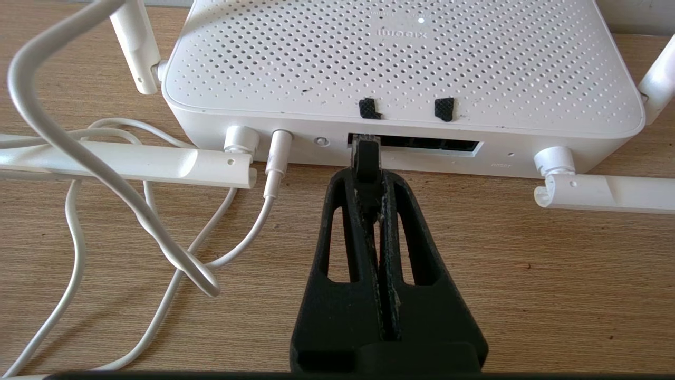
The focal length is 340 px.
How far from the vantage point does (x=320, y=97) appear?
150 mm

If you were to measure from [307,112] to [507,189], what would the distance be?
0.366 ft

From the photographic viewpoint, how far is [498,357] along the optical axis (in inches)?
5.45

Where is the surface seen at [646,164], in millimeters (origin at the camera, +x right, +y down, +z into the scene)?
(171, -16, 185)

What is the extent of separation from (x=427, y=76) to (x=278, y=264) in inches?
4.34

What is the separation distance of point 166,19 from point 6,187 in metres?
0.135

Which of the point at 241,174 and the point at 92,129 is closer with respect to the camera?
the point at 241,174

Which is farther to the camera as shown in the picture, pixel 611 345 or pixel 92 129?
pixel 92 129

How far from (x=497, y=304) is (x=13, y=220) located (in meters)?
0.237

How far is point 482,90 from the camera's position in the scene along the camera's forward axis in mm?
152

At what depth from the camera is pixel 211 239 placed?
16.4 centimetres

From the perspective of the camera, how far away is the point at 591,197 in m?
0.141

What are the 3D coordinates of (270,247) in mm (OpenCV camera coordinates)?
(-32, 25, 162)

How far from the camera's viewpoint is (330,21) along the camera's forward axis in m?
0.170

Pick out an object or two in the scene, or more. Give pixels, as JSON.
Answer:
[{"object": "ethernet cable", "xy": [364, 153]}]

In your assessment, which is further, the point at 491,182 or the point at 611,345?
the point at 491,182

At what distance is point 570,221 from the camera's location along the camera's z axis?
168 millimetres

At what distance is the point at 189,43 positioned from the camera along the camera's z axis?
0.166 metres
